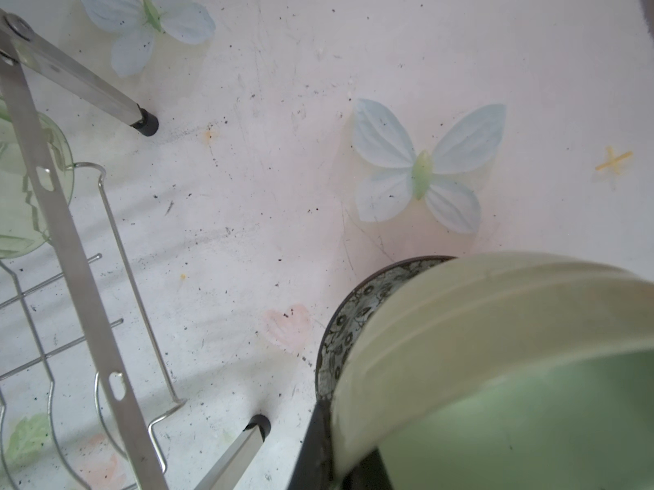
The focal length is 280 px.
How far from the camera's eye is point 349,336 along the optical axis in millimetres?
133

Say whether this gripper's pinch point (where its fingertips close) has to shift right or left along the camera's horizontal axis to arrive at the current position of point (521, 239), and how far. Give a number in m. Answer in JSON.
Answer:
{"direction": "right", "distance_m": 0.128}

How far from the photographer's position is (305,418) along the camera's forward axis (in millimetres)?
189

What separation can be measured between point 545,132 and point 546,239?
68 mm

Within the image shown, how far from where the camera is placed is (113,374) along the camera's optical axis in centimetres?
12.6

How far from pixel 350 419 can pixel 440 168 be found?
6.69 inches

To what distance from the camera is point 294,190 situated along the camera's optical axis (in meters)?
0.203

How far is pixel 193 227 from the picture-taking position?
0.694 ft

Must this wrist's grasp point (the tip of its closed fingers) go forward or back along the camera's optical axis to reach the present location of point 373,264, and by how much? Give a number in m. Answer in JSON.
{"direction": "forward", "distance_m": 0.100}

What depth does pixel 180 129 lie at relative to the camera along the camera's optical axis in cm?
22.0

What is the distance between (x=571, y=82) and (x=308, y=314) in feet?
0.762

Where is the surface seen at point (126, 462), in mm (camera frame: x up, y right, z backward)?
(-152, -150, -204)

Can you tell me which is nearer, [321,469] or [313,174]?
[321,469]

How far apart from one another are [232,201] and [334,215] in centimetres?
7.7

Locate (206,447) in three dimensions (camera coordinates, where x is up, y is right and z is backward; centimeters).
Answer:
(-13.8, -8.7, -19.6)

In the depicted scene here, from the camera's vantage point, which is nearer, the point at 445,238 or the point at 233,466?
the point at 233,466

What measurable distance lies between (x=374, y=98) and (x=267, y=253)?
13.0 cm

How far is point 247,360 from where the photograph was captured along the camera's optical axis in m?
0.198

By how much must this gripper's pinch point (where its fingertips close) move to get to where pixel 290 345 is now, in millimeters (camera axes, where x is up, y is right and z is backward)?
(-12, -29, -103)

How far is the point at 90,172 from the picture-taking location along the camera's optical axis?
0.227 m

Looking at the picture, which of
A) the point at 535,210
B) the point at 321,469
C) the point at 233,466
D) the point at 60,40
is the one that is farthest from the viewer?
the point at 60,40

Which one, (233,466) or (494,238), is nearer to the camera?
(233,466)

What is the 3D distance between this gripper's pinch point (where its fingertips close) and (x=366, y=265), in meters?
0.111

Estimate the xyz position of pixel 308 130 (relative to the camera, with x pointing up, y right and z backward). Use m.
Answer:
(0.078, -0.013, -0.206)

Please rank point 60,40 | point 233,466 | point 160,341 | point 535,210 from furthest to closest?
point 60,40
point 160,341
point 535,210
point 233,466

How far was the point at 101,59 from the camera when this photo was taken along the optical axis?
234 millimetres

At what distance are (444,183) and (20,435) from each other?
1.209ft
